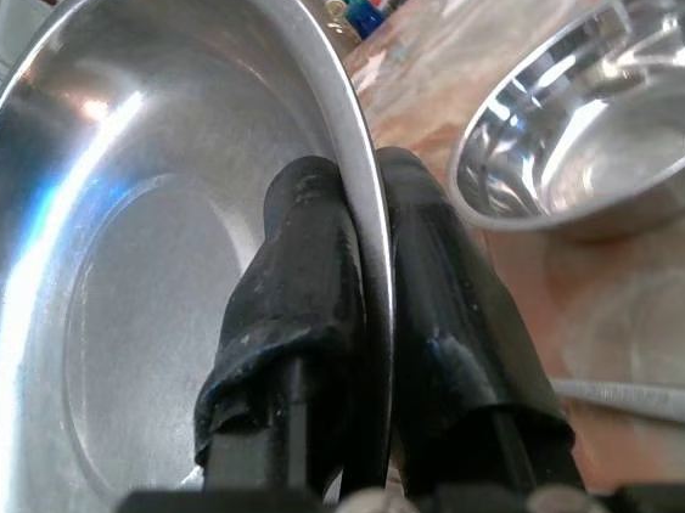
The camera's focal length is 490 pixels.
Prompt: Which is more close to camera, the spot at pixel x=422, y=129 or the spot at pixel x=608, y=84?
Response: The spot at pixel x=608, y=84.

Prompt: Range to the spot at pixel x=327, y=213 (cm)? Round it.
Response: 7 cm.

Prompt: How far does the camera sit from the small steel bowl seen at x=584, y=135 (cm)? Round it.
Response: 23 cm.

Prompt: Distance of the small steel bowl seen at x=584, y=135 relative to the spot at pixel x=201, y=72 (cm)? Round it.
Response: 18 cm.

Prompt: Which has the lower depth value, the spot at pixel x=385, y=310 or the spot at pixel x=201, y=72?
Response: The spot at pixel x=385, y=310.

